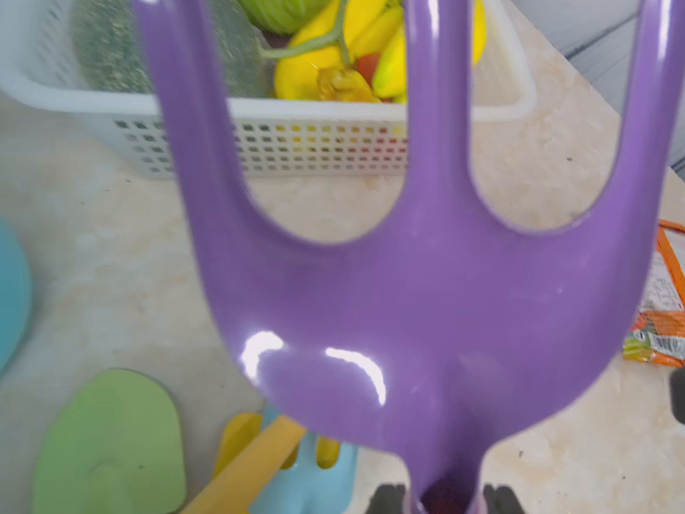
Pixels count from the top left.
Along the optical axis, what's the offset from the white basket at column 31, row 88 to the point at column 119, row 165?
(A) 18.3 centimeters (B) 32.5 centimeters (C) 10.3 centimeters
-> C
